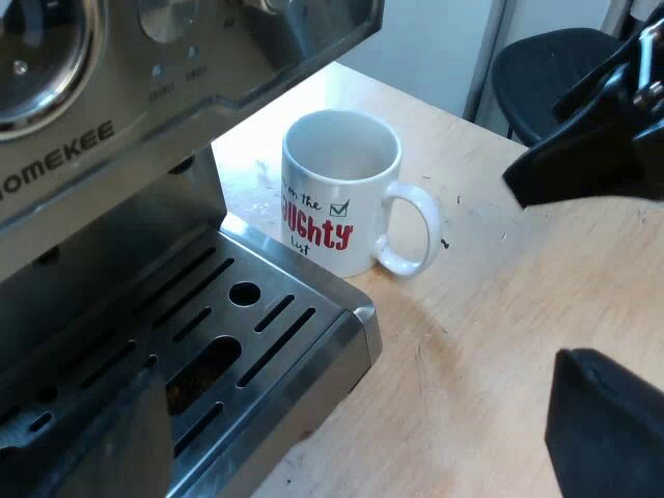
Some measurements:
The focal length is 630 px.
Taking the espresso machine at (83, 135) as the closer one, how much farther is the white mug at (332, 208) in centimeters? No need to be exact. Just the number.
25
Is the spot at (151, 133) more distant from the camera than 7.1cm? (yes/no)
Yes.
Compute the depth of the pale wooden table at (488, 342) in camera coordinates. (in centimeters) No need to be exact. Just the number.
43
